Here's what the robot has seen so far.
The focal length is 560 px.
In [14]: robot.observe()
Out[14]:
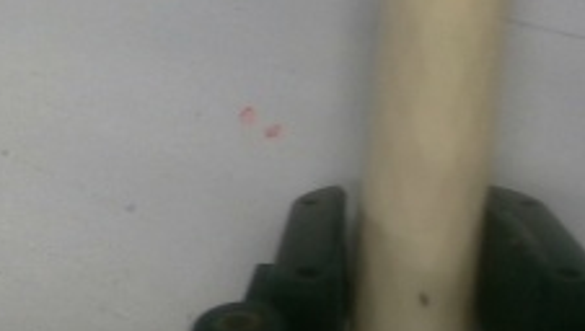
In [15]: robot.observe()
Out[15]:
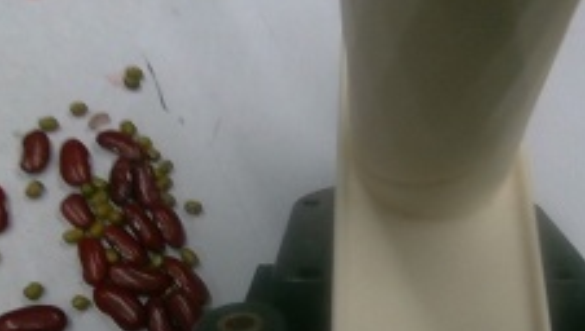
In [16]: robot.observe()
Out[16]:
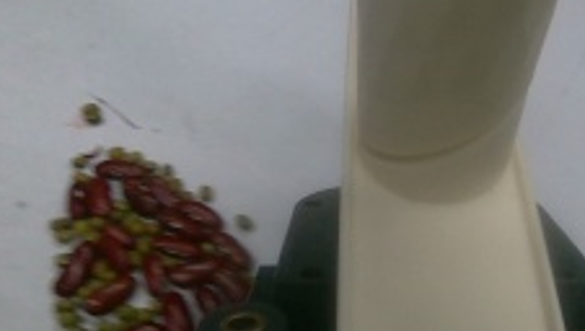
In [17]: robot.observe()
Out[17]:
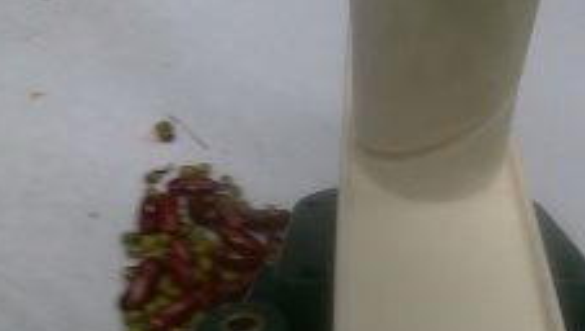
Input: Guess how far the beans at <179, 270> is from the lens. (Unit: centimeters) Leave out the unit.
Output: 16.1
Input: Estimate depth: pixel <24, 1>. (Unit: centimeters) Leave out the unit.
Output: 25.0
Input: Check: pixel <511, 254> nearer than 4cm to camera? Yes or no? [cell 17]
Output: no
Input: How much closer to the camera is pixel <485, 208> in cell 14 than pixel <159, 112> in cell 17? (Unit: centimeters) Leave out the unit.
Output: 12.8
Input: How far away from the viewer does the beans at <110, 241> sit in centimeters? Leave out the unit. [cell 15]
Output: 16.5
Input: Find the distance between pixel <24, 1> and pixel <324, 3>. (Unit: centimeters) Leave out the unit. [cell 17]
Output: 12.9
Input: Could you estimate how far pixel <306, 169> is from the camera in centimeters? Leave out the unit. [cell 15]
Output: 20.3
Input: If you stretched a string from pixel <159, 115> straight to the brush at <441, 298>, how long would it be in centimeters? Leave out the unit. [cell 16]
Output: 15.4
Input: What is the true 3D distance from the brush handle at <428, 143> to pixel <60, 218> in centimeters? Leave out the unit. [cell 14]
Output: 7.6
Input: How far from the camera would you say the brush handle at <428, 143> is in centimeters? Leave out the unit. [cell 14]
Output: 8.3
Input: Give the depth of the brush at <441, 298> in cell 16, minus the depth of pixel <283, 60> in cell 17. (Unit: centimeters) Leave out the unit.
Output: -16.9
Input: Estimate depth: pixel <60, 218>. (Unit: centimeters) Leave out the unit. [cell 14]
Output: 11.8
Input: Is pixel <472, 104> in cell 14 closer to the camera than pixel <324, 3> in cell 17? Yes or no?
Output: yes
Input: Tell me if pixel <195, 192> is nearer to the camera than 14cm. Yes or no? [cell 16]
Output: no
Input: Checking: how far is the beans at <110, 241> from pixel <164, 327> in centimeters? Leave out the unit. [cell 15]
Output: 2.9
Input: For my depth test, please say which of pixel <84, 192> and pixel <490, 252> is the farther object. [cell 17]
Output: pixel <84, 192>
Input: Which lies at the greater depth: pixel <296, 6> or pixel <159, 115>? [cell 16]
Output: pixel <296, 6>
